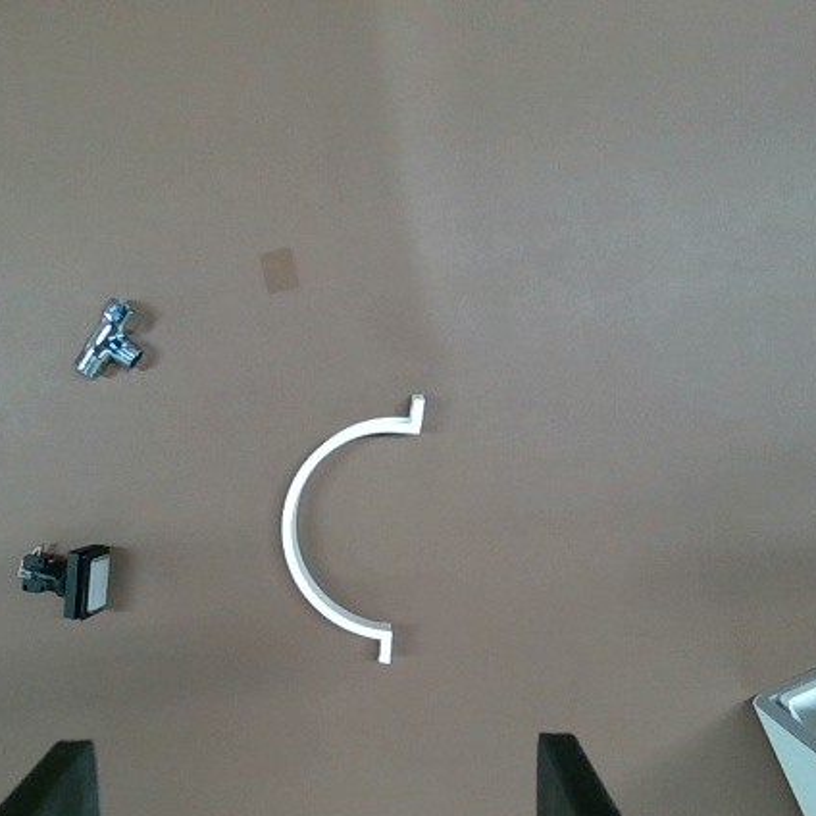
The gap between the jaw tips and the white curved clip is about 38.8 cm.
